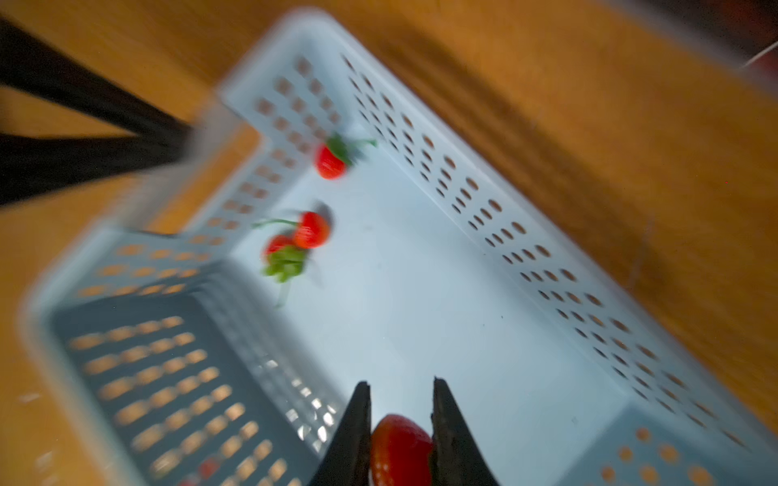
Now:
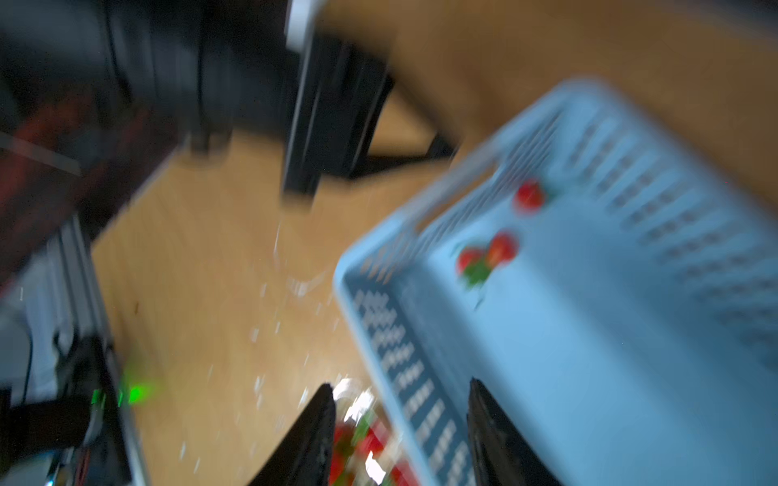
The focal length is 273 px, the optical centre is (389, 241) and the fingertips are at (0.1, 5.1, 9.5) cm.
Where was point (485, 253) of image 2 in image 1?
[292, 238]
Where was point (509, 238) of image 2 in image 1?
[317, 216]
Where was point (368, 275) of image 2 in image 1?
[116, 302]
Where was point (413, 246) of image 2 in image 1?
[183, 248]
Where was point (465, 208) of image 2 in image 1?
[246, 187]
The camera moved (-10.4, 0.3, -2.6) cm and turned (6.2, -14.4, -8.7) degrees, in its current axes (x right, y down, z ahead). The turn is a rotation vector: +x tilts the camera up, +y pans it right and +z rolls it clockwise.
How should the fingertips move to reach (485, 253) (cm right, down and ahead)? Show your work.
Same point in image 1: (292, 238)
Lens distortion: small
Without the rotation = (292, 238) rotated by (-6.2, 14.4, 8.7) degrees = (363, 258)
Shift in x = 363 − 485 = -122 px
Pixels from centre = 363 − 389 = -26 px
Depth = (focal length × move right − pixels from centre × move ahead) / shift = (273 × (-10.4) − (-26) × (-2.6)) / (-122) = (-2839.2 − 67.6) / (-122) = -2906.8 / (-122) = 23.8 cm
Right of the camera = (x − centre x) × depth / focal length = (485 − 389) × 23.8 / 273 = 8.4 cm
Down from the camera = (y − centre y) × depth / focal length = (253 − 241) × 23.8 / 273 = 1.0 cm
Offset = (right, down, depth) − fingertips = (8.4, 1.0, 23.8) − (0.1, 5.1, 9.5) = (8.3, -4.1, 14.3) cm
Would the fingertips close on that exact spot? no
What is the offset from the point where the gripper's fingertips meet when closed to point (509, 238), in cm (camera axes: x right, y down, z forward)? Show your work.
Same point in image 1: (317, 216)
Lens distortion: small
Without the rotation = (317, 216) rotated by (-6.2, 14.4, 8.7) degrees = (389, 241)
Shift in x = 389 − 509 = -120 px
Pixels from centre = 389 − 389 = 0 px
Depth = (focal length × move right − pixels from centre × move ahead) / shift = (273 × (-10.4) − 0 × (-2.6)) / (-120) = (-2839.2 − 0) / (-120) = -2839.2 / (-120) = 23.7 cm
Right of the camera = (x − centre x) × depth / focal length = (509 − 389) × 23.7 / 273 = 10.4 cm
Down from the camera = (y − centre y) × depth / focal length = (238 − 241) × 23.7 / 273 = -0.3 cm
Offset = (right, down, depth) − fingertips = (10.4, -0.3, 23.7) − (0.1, 5.1, 9.5) = (10.3, -5.4, 14.2) cm
Would the fingertips close on that exact spot? no
